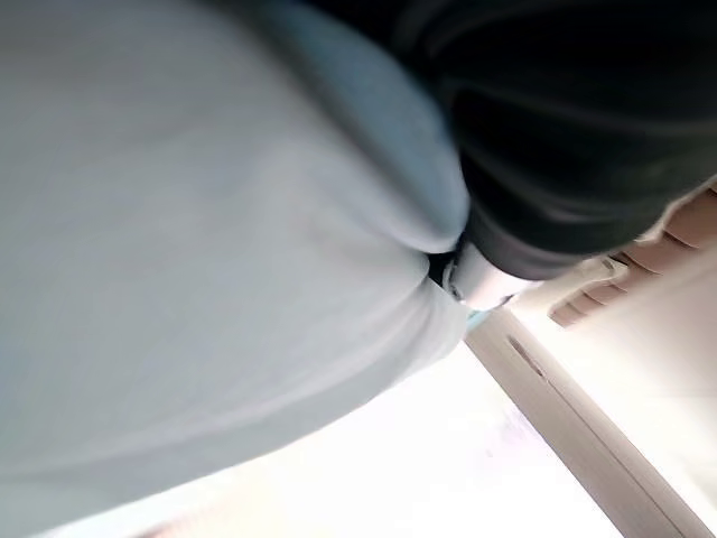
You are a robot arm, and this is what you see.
The surface at (11, 500) appears at a camera distance of 17.1 cm.
Along the camera's viewing axis, the surface at (24, 81) is 10.0 cm out.
The distance from the surface at (674, 82) to the surface at (254, 146) is 11.5 cm.
The distance separating the surface at (645, 76) and the surface at (685, 55) is roughly 2.4 cm.
From the viewpoint of this photo, the surface at (673, 192) is 11.7 cm away.
A string stretched from the surface at (24, 81) to the surface at (673, 192) would measure 20.4 cm.
